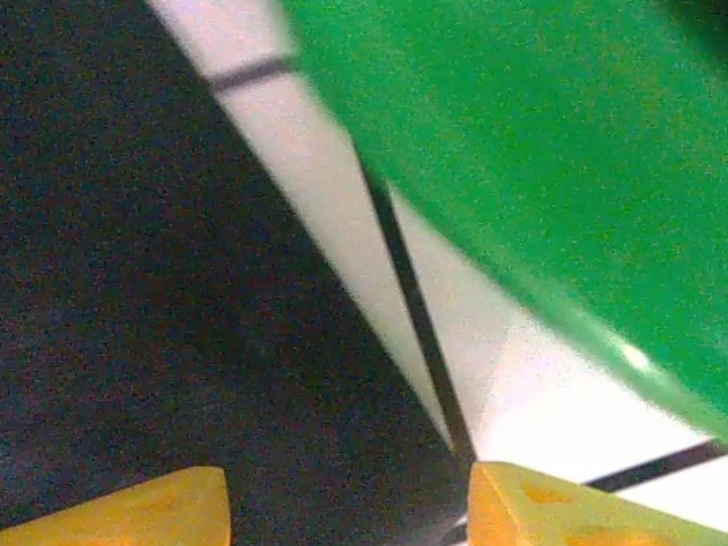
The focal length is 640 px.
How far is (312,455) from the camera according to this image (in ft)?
0.42

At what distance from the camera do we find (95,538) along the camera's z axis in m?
0.07

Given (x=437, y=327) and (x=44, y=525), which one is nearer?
(x=44, y=525)

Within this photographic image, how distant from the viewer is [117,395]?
125 millimetres

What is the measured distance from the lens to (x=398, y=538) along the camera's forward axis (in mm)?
130

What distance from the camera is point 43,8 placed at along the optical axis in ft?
0.40

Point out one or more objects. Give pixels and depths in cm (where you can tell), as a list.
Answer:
- black t-shirt (26, 223): 12.3 cm
- green basket (546, 160)

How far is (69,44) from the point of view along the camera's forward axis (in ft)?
0.40

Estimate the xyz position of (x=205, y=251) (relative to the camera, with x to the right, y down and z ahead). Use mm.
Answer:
(-31, -4, 125)

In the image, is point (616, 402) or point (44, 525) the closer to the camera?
point (44, 525)

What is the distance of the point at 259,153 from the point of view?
0.13m

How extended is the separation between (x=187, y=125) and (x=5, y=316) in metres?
0.05

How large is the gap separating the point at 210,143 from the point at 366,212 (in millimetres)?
34

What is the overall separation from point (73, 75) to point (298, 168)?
0.05 m

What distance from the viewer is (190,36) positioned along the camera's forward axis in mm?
126

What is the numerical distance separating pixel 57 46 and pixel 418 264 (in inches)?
3.29

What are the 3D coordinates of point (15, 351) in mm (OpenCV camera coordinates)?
(-69, 16, 124)

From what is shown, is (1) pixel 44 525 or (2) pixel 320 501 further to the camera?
(2) pixel 320 501
